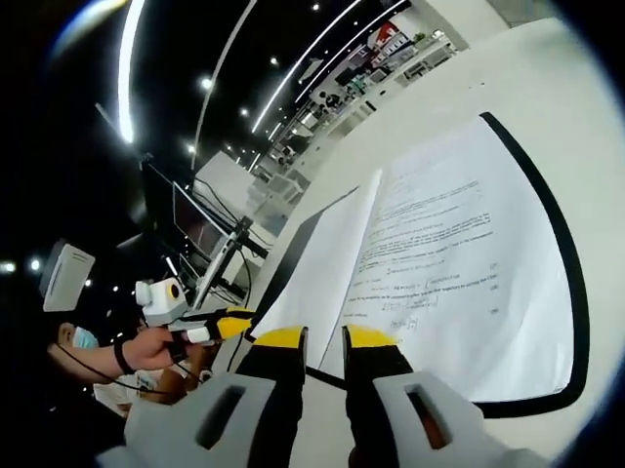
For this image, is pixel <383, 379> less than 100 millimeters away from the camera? yep
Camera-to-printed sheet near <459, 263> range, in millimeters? 115
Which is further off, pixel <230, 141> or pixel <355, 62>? pixel <230, 141>
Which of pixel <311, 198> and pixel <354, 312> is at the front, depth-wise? pixel <354, 312>
